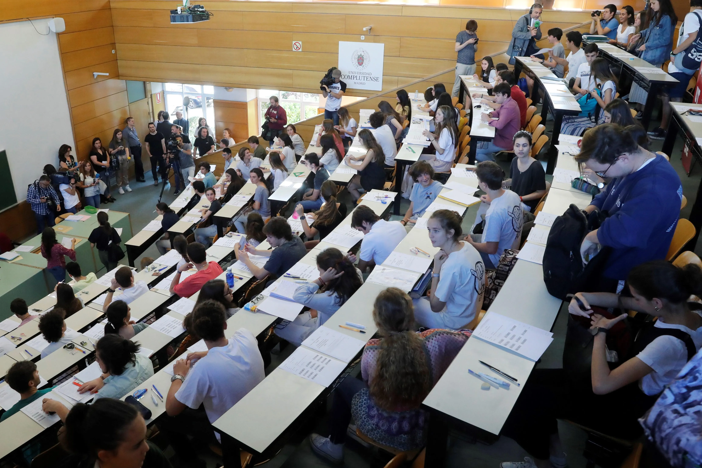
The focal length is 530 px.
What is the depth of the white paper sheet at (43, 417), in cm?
352.7
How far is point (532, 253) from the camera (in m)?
3.77
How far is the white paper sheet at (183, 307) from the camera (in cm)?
468.4
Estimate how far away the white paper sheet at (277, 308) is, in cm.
394.5
